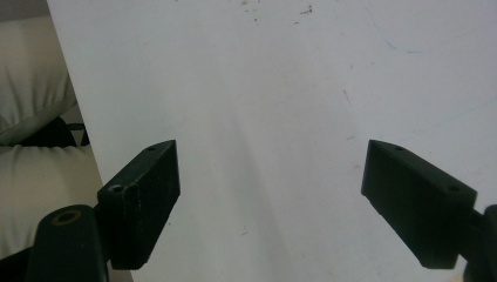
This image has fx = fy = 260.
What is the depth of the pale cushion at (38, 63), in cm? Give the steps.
Real span: about 18.2 cm
Edges: (38, 18), (38, 129)
Span in the image = 129 - 18 = 111 px
Depth = focal length * real span / span in the image = 260 * 18.2 / 111 = 42.6 cm
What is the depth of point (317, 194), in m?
0.23
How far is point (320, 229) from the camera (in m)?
0.22
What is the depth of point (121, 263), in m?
0.07
